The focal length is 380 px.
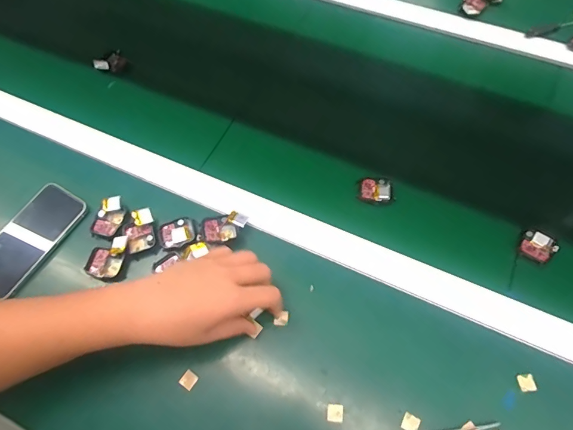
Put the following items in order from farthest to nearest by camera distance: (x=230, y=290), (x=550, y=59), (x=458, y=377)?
(x=550, y=59) → (x=458, y=377) → (x=230, y=290)

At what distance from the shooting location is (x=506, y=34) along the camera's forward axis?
25.10 inches

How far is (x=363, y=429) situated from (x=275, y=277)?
17.8 centimetres

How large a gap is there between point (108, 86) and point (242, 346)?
47.4cm

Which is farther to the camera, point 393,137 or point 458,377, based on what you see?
point 393,137

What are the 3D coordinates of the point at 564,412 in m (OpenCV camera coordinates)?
(0.280, 0.199, 0.390)

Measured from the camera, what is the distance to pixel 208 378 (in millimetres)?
408

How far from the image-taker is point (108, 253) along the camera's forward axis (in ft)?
1.52

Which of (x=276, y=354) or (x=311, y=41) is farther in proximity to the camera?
(x=311, y=41)

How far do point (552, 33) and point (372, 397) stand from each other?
625mm

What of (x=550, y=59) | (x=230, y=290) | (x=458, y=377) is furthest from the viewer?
(x=550, y=59)

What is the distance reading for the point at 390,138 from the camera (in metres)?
0.72

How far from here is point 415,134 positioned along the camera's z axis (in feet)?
2.32

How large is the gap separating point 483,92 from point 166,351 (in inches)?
24.91

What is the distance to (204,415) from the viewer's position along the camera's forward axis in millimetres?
393

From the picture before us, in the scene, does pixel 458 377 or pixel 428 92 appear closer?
pixel 458 377

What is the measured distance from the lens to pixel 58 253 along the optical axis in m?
0.48

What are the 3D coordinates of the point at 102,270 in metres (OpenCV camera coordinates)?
(-0.219, 0.066, 0.456)

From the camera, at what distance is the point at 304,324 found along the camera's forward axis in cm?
43.0

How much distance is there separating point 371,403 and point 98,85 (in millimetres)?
602

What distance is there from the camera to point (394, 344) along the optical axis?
416 millimetres

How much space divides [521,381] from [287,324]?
0.25 m

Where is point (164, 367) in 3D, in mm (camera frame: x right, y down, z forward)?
(-131, 163, 411)
